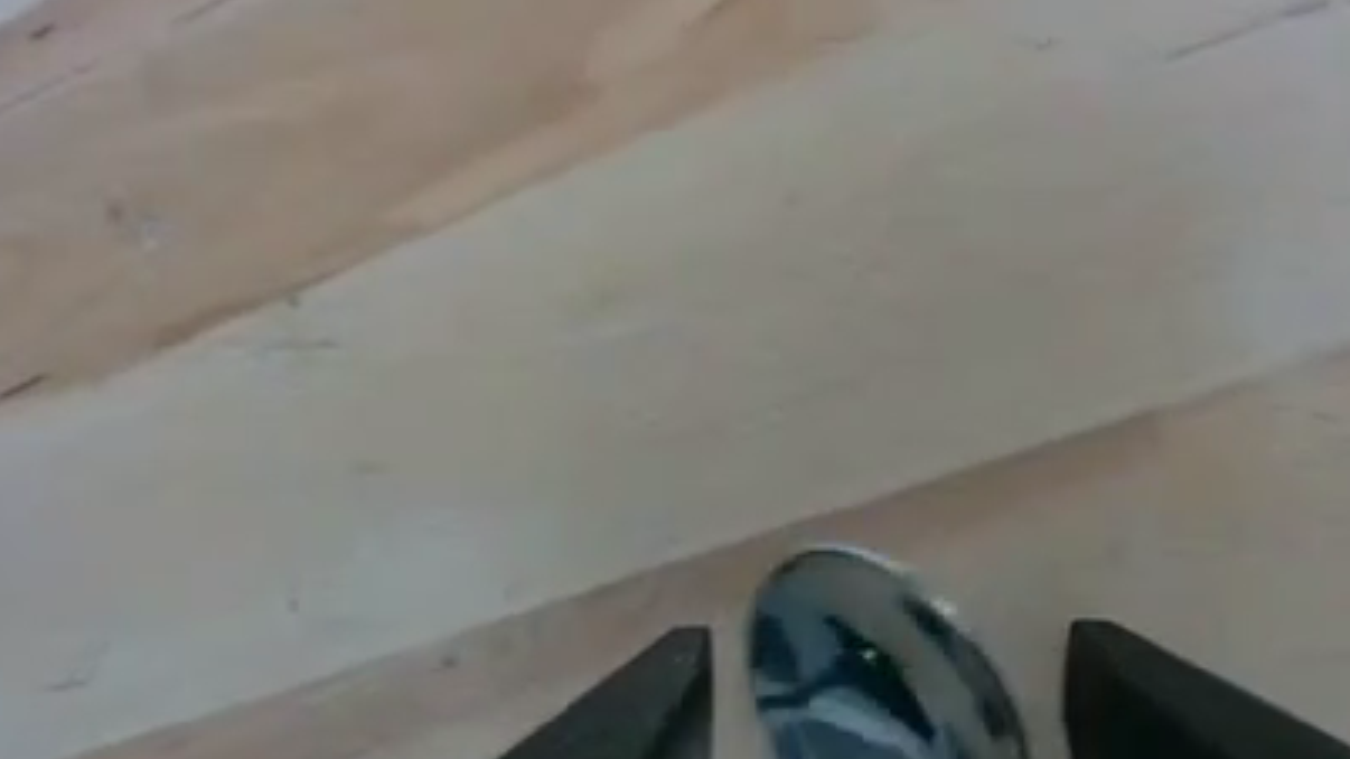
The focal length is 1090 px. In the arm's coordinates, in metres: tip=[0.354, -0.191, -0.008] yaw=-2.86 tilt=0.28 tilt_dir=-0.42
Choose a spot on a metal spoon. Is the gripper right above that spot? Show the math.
Metal spoon: pixel (881, 743)
Spot straight below the gripper: (892, 667)
Offset right in the image ≈ 0.000 m
Offset up in the image ≈ -0.007 m
Image right, in the arm's axes = (cos(yaw), sin(yaw)) = (cos(-2.86), sin(-2.86)) = (-0.961, -0.278)
Image up, in the arm's axes = (-sin(yaw), cos(yaw)) = (0.278, -0.961)
Move = offset right × image right + offset up × image up = 0.000 × (-0.961, -0.278) + (-0.007) × (0.278, -0.961) = (-0.002, 0.007) m
New position = tip + move = (0.354, -0.191) + (-0.002, 0.007) = (0.352, -0.184) m
Length of the move = √((-0.002)² + 0.007²) = 0.007 m
Lined up (within 0.02 m)? 0.007 < 0.02, so yes
